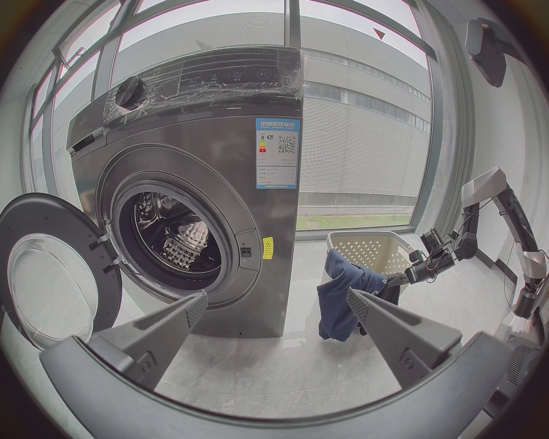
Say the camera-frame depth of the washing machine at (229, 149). It's about 20.7 cm away.
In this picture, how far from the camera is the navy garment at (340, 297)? It's about 38.4 cm away.
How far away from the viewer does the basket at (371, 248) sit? Maybe 63.7 cm.
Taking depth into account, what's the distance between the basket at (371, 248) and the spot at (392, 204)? Best guess: 93.0 cm.
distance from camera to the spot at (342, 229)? It's about 123.6 cm away.
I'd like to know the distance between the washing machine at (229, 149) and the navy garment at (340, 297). Best guess: 46.4 cm.
